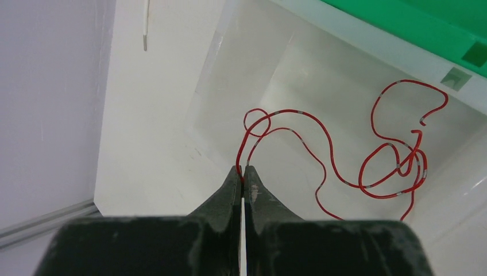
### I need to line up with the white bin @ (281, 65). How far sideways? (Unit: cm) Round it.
Something like 3 cm to the right.

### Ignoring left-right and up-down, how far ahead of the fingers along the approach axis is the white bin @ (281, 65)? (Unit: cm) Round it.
It's 11 cm.

